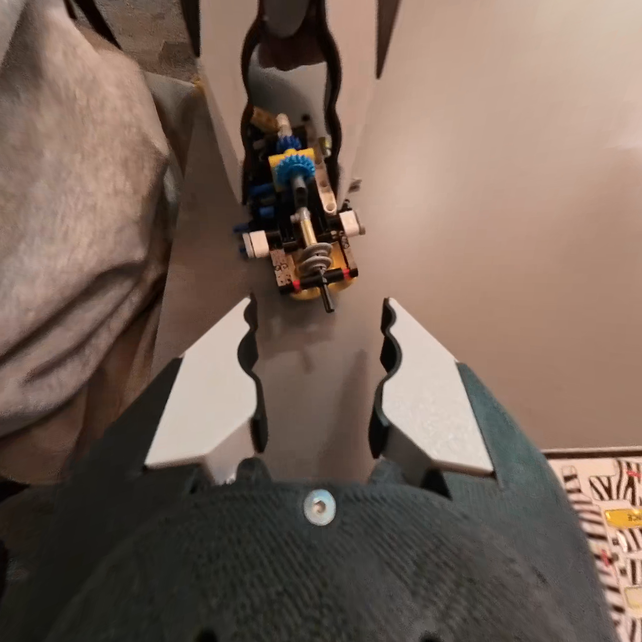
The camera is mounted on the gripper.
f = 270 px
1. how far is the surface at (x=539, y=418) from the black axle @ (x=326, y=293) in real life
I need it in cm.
15.1 cm
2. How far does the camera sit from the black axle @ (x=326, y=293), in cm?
14.5 cm
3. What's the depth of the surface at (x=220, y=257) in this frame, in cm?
19.0 cm
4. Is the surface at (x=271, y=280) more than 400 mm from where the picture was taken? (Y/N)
N
